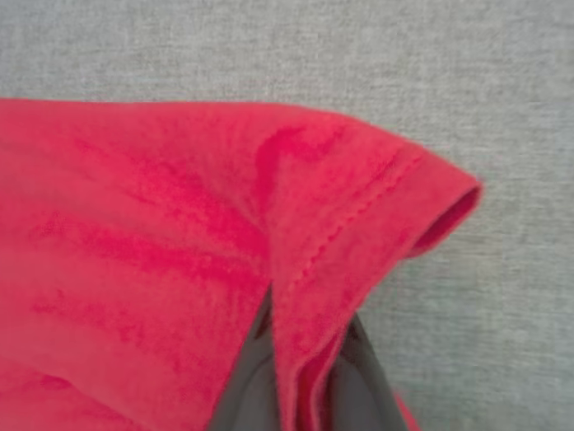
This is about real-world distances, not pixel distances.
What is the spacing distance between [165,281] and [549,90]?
0.131 m

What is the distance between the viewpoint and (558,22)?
0.378 feet

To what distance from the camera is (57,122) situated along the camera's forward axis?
5.90 inches

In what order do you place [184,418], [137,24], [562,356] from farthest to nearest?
[137,24], [184,418], [562,356]

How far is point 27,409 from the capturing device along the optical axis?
0.151m

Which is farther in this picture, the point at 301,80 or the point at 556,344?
the point at 301,80

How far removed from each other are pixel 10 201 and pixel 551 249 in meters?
0.185

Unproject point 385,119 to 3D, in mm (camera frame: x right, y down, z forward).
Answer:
(30, -29, 124)

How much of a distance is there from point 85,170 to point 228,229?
59 millimetres

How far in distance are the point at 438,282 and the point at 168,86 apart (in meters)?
0.111

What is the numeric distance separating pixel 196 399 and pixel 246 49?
11.7 cm

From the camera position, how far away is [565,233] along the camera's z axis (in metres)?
0.110

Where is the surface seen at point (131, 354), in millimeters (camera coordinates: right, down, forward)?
(-55, 49, 139)

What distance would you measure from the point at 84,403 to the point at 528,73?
184 millimetres

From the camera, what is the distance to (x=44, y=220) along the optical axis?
0.495 ft

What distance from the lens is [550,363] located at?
10.8 cm

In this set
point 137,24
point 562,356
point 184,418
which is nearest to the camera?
point 562,356

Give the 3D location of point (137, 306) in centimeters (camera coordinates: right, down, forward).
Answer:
(-5.3, 3.2, 14.0)

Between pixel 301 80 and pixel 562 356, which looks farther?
pixel 301 80

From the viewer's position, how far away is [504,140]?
11.6cm

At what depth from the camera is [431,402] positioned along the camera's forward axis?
0.116 m

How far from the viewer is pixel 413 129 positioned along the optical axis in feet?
0.400

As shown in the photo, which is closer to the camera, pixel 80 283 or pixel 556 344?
pixel 556 344
